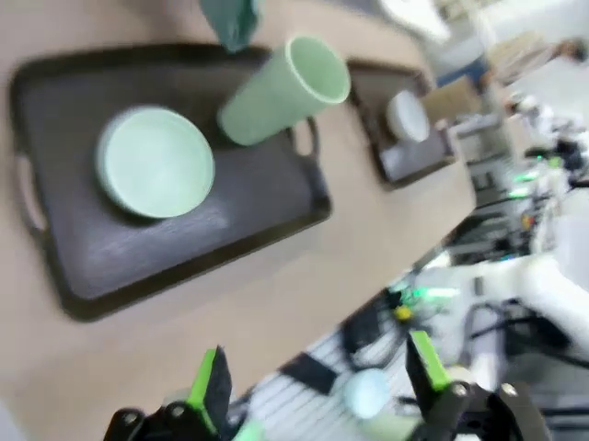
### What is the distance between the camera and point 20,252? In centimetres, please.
25.3

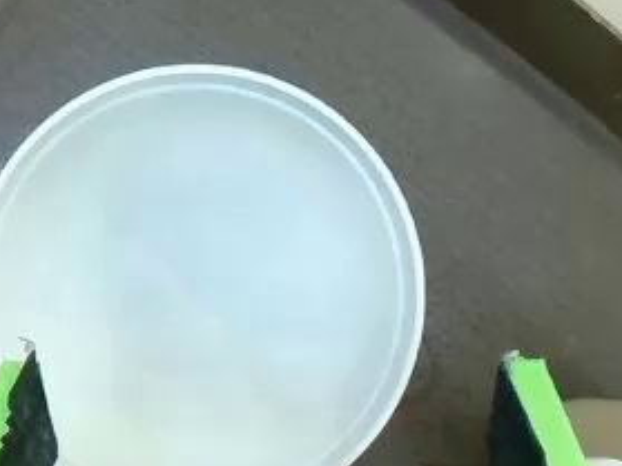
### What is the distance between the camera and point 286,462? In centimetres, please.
20.6

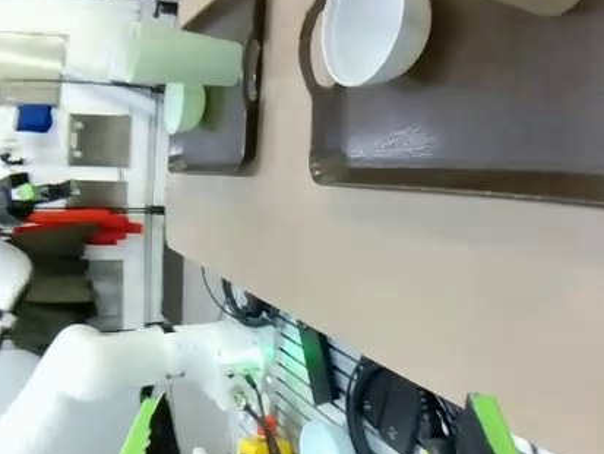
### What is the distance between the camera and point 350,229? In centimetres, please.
51.1

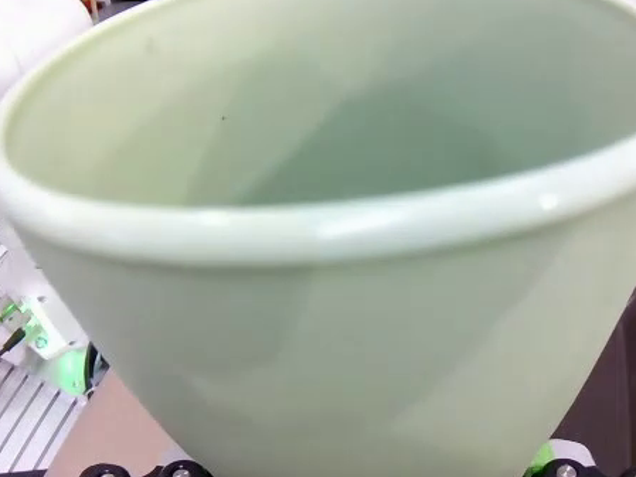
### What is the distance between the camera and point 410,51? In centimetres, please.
11.0

